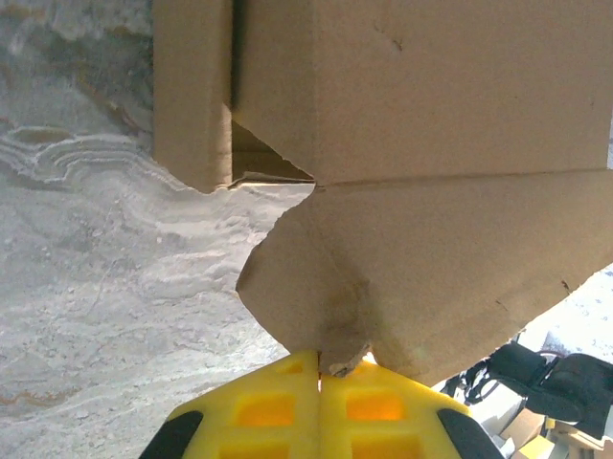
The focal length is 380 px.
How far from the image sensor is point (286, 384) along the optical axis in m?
0.072

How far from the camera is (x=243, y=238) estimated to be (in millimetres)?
191

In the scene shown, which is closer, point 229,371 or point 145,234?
point 145,234

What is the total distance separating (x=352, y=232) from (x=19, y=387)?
5.83 inches

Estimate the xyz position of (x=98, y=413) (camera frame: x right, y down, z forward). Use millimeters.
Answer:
(-98, 84, 170)

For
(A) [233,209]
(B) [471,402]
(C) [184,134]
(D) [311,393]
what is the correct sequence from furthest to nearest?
(B) [471,402] → (A) [233,209] → (C) [184,134] → (D) [311,393]

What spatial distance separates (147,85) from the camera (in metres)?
0.138

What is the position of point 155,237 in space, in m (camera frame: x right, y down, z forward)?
(-0.066, 0.003, 0.160)

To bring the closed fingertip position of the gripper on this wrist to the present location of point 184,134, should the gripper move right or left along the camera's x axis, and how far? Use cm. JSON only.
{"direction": "left", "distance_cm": 4.2}

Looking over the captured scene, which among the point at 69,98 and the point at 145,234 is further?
the point at 145,234

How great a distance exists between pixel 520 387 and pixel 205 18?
55.3 centimetres

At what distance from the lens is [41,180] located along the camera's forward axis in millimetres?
126

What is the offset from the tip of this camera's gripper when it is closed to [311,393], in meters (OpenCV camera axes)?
(-0.001, -0.005, -0.025)

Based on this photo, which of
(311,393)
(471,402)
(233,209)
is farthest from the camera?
(471,402)

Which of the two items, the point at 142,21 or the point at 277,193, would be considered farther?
the point at 277,193

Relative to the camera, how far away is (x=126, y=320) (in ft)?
0.538

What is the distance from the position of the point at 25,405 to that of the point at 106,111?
121 mm

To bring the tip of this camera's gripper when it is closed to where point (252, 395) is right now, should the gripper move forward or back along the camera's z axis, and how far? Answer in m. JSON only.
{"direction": "back", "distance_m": 0.023}

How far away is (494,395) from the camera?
661 mm

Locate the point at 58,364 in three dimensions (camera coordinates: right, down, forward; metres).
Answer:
(-0.103, 0.055, 0.151)

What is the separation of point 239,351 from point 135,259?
0.291ft

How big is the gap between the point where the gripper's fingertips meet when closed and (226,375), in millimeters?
141

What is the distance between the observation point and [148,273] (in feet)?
0.537

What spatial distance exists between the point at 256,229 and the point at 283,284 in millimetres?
96

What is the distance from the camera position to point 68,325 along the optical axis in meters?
0.149

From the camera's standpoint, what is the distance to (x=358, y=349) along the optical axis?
84mm

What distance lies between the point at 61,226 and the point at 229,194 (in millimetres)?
68
